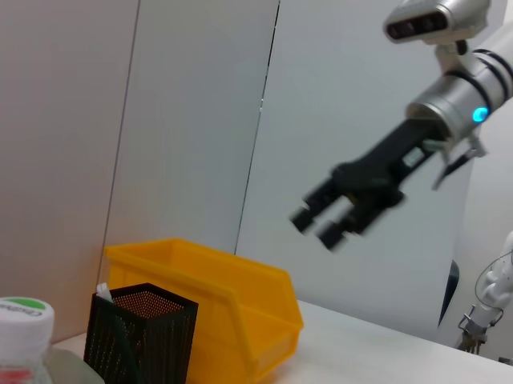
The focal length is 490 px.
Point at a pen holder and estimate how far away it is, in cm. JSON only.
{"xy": [139, 335], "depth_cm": 41.6}
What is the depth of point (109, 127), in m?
0.59
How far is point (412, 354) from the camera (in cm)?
74.8
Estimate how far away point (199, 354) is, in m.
0.53
